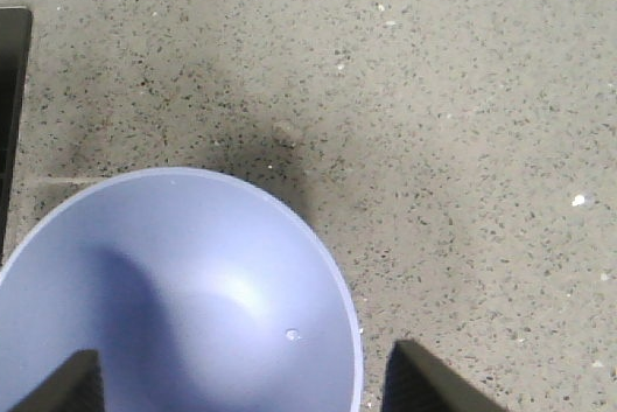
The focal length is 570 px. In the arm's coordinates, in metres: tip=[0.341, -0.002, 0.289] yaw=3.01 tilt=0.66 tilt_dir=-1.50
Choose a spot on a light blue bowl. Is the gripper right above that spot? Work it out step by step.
Light blue bowl: at (211, 302)
Going straight down, the gripper lands at: (299, 392)
Error right in the image ≈ -0.042 m
Error up in the image ≈ 0.044 m
Image right, in the arm's axes = (cos(yaw), sin(yaw)) = (cos(3.01), sin(3.01)) = (-0.991, 0.131)
Image up, in the arm's axes = (-sin(yaw), cos(yaw)) = (-0.131, -0.991)
Move = error right * image right + error up * image up = -0.042 * (-0.991, 0.131) + 0.044 * (-0.131, -0.991) = (0.036, -0.049) m
Target = tip + move = (0.341, -0.002) + (0.036, -0.049) = (0.377, -0.051) m
Length of the move = sqrt(0.036^2 + (-0.049)^2) = 0.061 m
Lined up (within 0.02 m)? 0.061 >= 0.02, so no
